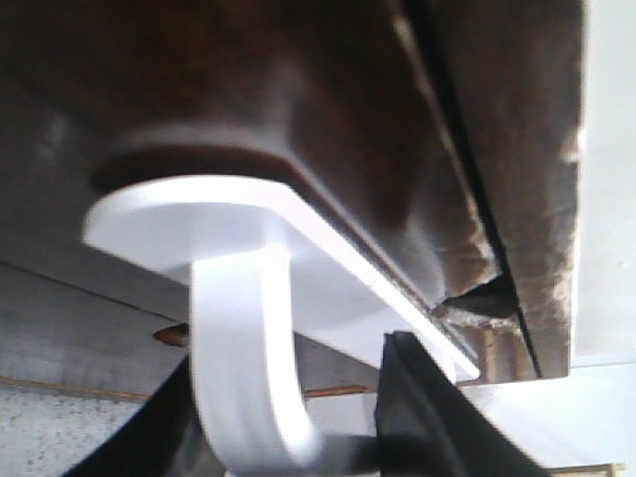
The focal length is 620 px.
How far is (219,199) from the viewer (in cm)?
7.0

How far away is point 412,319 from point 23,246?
0.258 feet

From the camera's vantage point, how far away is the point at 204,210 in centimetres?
7.1

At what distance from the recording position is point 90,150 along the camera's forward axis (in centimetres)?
6.5

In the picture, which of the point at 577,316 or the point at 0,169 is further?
the point at 577,316

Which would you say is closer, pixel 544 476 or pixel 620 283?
pixel 544 476

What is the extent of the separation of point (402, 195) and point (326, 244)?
0.49 inches

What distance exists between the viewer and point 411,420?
0.301ft

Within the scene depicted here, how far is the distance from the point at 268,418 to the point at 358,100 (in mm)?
42

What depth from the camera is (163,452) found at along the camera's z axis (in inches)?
2.97

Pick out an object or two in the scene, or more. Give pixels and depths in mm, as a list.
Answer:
- white hook [246, 388]: 80 mm

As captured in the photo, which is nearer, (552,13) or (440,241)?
(552,13)

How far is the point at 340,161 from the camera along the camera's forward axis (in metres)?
0.072

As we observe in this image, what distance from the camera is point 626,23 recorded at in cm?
6.7

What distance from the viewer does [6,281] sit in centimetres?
10.7

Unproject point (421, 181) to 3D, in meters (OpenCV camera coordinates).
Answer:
(0.013, -0.007, 0.080)

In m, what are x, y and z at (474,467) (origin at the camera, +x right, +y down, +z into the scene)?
(0.018, 0.026, 0.075)
